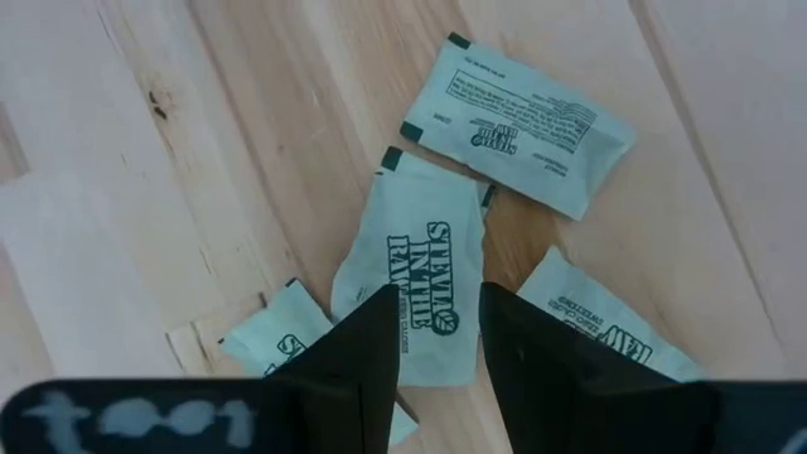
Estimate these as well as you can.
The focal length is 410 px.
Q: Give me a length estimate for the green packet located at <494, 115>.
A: At its longest, the green packet located at <494, 115> measures roughly 2.3in.
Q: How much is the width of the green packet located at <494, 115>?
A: A gripper closing on the green packet located at <494, 115> needs an opening of about 1.3in.
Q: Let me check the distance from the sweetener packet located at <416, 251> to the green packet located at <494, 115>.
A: The distance of the sweetener packet located at <416, 251> from the green packet located at <494, 115> is about 1.8in.
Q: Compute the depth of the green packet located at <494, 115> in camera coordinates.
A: Relative to the camera, the green packet located at <494, 115> sits at a depth of 4.6in.
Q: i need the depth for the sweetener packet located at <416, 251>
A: The distance between the lens and the sweetener packet located at <416, 251> is 4.6in.
